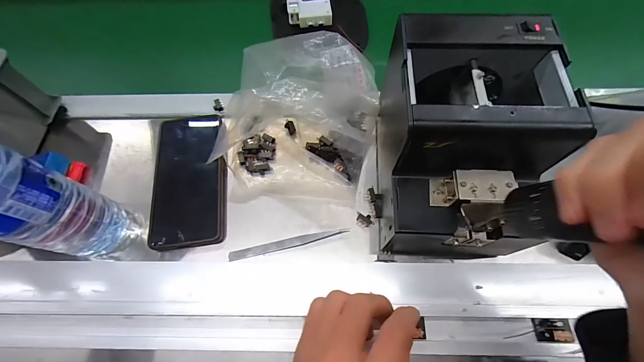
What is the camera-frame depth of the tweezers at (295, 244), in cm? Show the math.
Opposite edges: (228, 257), (348, 230)
Physical span across the view ≈ 13.3 cm
Apparent span = √((348 - 228)² + (257 - 230)²) = 123 px
Focal length ≈ 290 px
Depth = focal length × physical span / apparent span = 290 × 13.3 / 123 = 31.4 cm
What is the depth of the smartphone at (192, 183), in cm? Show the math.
Opposite edges: (186, 118), (186, 248)
Physical span across the view ≈ 15.5 cm
Apparent span = 248 - 118 = 130 px
Depth = focal length × physical span / apparent span = 290 × 15.5 / 130 = 34.6 cm
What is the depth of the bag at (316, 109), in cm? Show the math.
Opposite edges: (321, 31), (322, 199)
Physical span across the view ≈ 19.2 cm
Apparent span = √((322 - 321)² + (199 - 31)²) = 168 px
Depth = focal length × physical span / apparent span = 290 × 19.2 / 168 = 33.1 cm
